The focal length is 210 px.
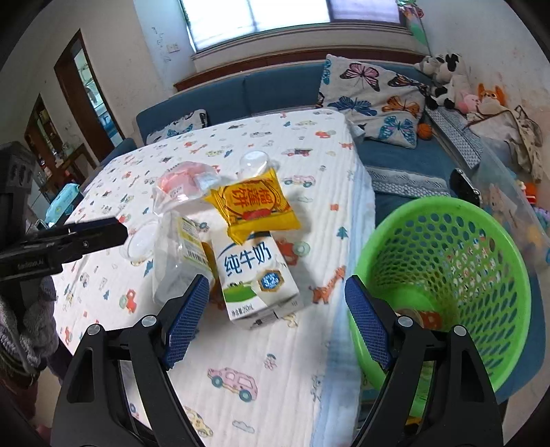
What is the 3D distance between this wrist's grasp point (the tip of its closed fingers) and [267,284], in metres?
0.050

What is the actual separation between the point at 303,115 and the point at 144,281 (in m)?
0.511

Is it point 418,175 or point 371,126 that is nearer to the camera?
point 418,175

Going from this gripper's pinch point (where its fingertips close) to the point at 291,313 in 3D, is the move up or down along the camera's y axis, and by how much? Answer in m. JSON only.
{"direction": "down", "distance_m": 0.052}

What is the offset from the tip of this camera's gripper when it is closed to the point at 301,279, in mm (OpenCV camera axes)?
(25, 24, 85)

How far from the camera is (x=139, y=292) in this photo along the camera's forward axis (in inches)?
9.54

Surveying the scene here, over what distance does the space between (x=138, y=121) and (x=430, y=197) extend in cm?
197.2

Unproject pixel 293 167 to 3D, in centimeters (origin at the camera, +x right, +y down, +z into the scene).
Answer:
(2.7, -9.2, 35.0)

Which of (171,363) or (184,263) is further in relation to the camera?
(184,263)

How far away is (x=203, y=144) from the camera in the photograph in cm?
50.9

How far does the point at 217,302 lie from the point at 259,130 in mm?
414

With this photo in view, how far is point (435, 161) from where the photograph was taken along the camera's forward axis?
0.722 metres

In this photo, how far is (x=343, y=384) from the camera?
13.6 cm

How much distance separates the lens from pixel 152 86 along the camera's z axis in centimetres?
126.7

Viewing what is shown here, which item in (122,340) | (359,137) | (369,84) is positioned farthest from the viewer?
(369,84)

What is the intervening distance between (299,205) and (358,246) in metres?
0.101

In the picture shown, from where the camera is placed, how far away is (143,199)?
15.84 inches

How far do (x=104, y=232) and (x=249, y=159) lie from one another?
260 millimetres

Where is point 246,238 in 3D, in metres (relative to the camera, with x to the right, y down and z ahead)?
(-0.028, 0.016, 0.194)

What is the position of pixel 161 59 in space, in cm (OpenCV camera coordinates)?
(-95.6, -133.5, 115.9)

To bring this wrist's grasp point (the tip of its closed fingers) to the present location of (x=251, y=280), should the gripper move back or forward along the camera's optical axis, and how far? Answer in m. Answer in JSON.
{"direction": "forward", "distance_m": 0.052}

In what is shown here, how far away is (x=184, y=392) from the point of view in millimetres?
148

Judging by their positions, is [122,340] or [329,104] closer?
[122,340]

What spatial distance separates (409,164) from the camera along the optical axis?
0.745 metres

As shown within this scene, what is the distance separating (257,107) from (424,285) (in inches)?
49.49

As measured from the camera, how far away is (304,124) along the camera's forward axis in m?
0.460

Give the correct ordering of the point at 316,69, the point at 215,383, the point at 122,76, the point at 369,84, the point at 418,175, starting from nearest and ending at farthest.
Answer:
the point at 215,383 < the point at 418,175 < the point at 369,84 < the point at 316,69 < the point at 122,76
